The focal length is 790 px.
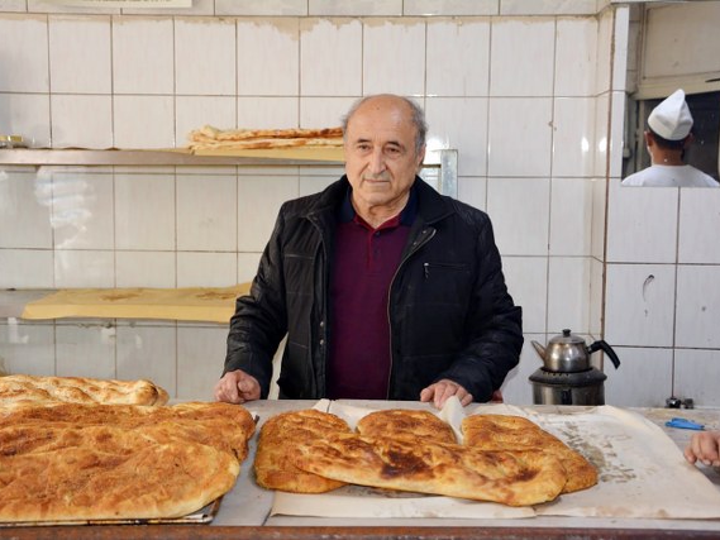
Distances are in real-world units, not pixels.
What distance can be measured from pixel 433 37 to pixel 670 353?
163cm

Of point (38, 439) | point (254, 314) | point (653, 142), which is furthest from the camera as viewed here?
point (653, 142)

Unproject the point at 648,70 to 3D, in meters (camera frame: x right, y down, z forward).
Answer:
(1.13, -0.78, 3.08)

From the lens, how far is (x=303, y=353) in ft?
7.35

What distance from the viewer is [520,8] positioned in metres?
3.32

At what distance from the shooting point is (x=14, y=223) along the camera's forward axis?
3.50m

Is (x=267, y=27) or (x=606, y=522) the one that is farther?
(x=267, y=27)

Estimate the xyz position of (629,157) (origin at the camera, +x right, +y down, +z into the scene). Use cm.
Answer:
(106, -44, 311)

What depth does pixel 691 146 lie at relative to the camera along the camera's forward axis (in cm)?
308

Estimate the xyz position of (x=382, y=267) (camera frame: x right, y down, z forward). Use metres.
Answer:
(0.06, -0.01, 2.24)

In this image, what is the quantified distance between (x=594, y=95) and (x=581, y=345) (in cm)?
123

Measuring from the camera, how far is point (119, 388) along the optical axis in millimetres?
1841

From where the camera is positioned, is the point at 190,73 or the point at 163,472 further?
the point at 190,73

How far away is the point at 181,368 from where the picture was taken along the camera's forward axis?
11.6 ft

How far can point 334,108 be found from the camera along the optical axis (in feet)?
11.1

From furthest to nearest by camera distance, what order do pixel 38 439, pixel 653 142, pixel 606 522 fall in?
pixel 653 142
pixel 38 439
pixel 606 522

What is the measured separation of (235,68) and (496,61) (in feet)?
3.66

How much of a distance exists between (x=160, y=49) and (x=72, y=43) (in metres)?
0.38

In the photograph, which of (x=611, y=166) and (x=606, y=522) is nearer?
(x=606, y=522)

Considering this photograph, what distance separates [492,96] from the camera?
3371mm

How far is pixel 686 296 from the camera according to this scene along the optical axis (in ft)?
10.3

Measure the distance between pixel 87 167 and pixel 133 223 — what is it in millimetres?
312

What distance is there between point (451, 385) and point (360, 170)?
0.68 meters
